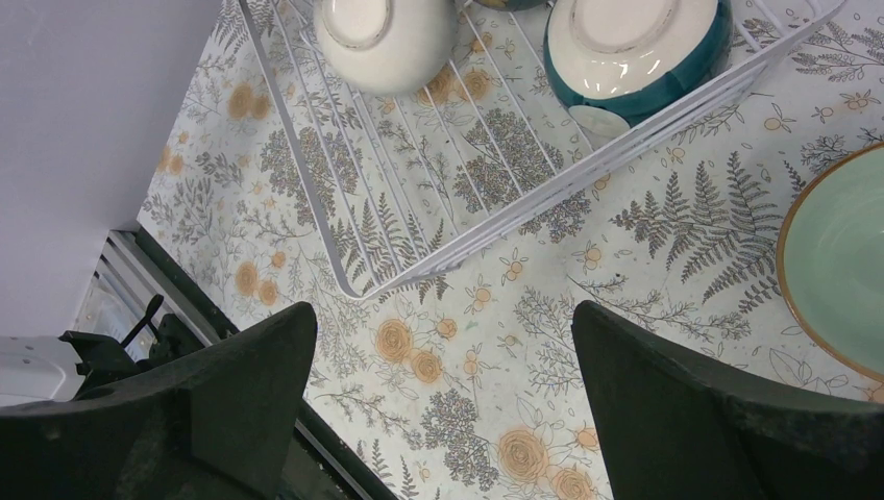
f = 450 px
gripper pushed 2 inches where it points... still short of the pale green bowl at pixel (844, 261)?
Yes.
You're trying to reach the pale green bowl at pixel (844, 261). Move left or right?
right
